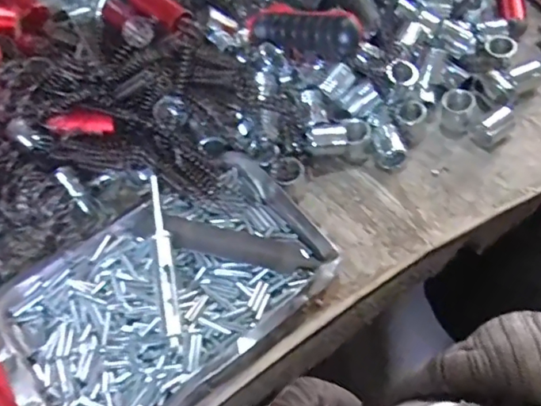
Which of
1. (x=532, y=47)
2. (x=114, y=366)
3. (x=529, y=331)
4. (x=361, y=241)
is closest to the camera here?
(x=529, y=331)

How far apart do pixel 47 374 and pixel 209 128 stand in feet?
0.809

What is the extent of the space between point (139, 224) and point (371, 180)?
8.51 inches

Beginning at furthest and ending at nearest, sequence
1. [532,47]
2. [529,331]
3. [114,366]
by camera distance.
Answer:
[532,47] > [114,366] > [529,331]

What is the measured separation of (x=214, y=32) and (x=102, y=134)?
15.1 cm

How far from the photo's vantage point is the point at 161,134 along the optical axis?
50.9 centimetres

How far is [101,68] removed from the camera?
0.495 meters

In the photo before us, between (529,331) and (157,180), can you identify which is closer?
(529,331)

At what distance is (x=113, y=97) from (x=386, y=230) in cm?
27.7

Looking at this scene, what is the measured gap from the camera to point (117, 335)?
0.436 meters

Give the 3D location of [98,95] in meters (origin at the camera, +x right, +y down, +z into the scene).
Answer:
(-0.155, -0.097, 0.504)

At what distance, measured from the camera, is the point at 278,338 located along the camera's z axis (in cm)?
43.3

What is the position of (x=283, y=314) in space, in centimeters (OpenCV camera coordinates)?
(1.1, 8.6, 41.3)

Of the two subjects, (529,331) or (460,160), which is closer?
(529,331)

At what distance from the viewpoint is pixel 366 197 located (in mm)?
492

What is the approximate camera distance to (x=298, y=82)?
1.703 ft

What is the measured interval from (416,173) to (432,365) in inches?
8.90

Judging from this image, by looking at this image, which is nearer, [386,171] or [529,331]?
[529,331]

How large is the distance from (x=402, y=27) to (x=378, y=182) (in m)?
0.181

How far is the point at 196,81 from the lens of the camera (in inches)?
19.44

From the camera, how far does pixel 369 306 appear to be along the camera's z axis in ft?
1.429

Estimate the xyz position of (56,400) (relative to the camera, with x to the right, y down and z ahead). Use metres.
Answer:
(-0.159, 0.149, 0.415)

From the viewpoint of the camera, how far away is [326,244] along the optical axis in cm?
43.4
